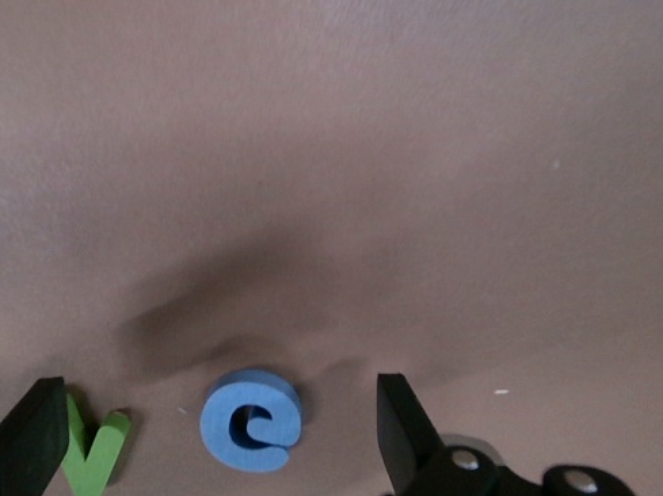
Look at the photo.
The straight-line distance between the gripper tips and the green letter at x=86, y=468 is 2 inches.
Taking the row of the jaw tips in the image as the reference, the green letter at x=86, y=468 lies below it.
